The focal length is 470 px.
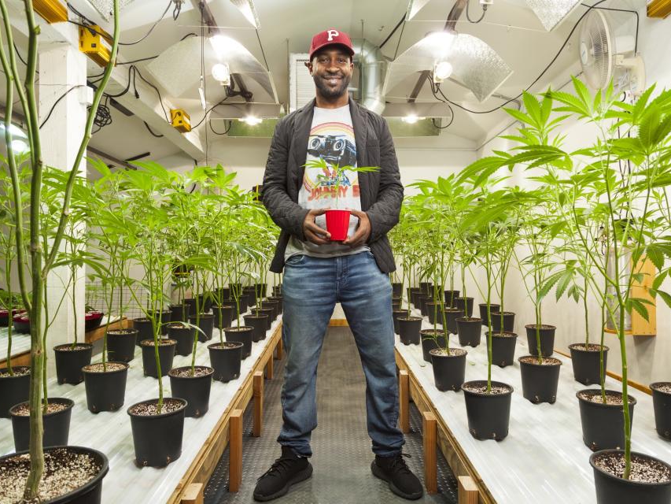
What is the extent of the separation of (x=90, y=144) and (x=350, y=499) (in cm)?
480

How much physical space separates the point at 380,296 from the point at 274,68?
4.24m

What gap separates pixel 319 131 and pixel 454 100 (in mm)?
4207

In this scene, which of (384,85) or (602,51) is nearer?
(602,51)

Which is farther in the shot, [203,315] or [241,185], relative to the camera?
[241,185]

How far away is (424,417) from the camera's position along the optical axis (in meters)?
1.65

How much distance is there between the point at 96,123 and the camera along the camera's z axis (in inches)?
175

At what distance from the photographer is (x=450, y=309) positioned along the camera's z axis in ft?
11.6

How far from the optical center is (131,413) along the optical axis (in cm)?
129

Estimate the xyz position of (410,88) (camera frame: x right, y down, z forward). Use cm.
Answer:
(86, -188, 537)

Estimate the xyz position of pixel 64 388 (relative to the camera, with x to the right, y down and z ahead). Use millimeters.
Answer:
(-1141, 574, 1982)

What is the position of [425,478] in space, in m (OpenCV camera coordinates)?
(0.32, 0.80, 1.65)

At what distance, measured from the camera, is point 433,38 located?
3514mm

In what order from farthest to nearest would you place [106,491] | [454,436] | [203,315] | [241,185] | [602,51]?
[241,185], [203,315], [602,51], [454,436], [106,491]

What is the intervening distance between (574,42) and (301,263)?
3225mm

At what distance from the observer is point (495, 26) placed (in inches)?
147

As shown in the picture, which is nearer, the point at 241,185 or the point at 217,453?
the point at 217,453

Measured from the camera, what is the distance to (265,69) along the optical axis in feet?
13.0

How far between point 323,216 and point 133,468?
0.90 meters

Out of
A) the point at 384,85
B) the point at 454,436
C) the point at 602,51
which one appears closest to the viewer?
the point at 454,436

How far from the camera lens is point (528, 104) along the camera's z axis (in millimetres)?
827

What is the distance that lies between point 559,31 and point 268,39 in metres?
2.55

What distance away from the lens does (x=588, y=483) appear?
1155mm
